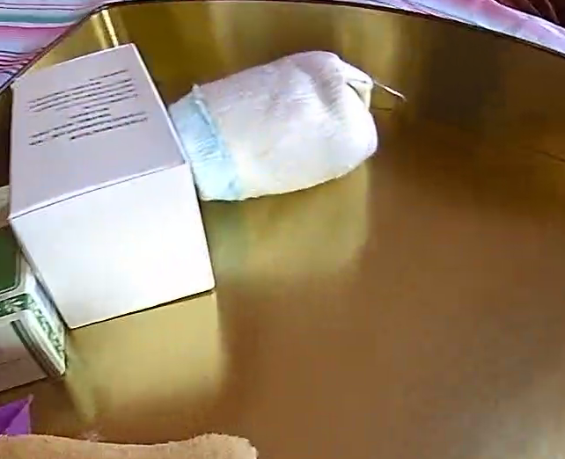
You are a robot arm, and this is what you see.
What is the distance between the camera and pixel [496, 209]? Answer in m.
0.206 m from the camera.
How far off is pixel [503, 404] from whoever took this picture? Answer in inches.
Around 5.9 in.
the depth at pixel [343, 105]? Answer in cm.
Approximately 18.9 cm.
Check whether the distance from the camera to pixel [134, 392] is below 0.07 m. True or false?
false
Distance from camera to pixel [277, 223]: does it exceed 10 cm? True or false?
true
